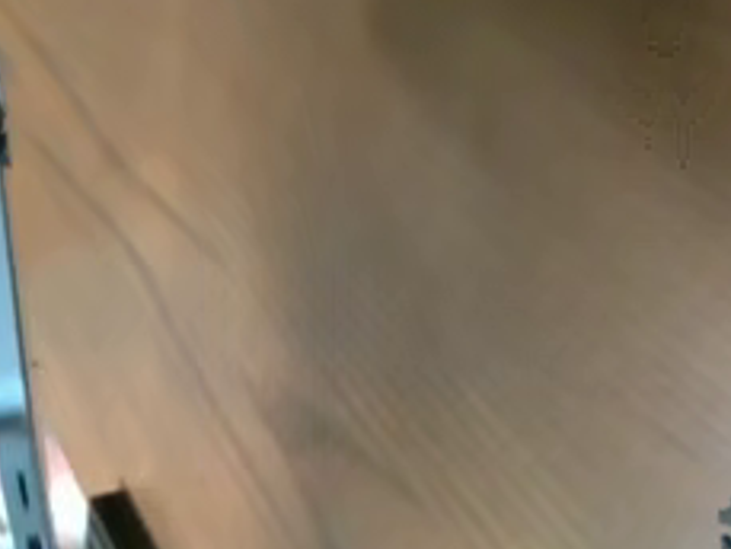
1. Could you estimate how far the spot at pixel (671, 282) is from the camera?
24.5 centimeters
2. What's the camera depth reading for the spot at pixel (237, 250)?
42.0 centimeters
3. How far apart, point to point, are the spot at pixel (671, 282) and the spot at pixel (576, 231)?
2.9 centimeters
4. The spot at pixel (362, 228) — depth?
34.4 centimeters
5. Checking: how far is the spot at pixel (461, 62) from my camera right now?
29.2 centimeters
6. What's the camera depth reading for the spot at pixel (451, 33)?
29.4 centimeters
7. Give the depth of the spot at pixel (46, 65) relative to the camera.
60.3 centimeters
